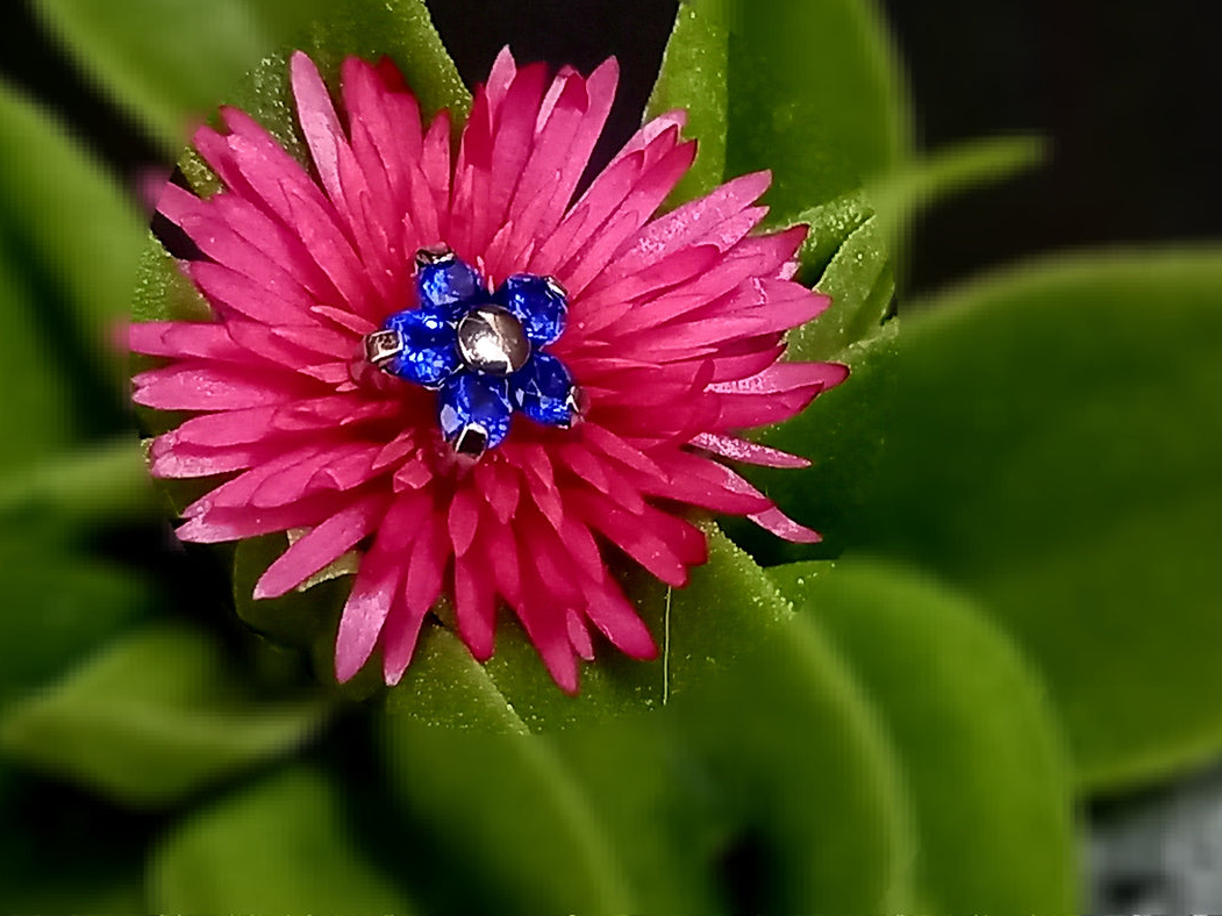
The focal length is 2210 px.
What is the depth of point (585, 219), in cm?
5.0
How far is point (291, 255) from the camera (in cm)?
5.0
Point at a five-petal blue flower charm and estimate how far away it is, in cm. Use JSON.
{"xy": [480, 350], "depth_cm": 4.8}
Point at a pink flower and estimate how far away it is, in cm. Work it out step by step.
Location: (392, 437)
Edge pixels: (135, 327), (836, 383)
Span in the image = √((836 − 135)² + (383 − 327)²) = 703 px
Real span ≈ 1.6 cm
Distance = focal length × real span / span in the image = 2210 × 1.6 / 703 = 5.0 cm
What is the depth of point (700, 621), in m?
0.054
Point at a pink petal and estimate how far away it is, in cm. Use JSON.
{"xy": [365, 613], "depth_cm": 5.0}
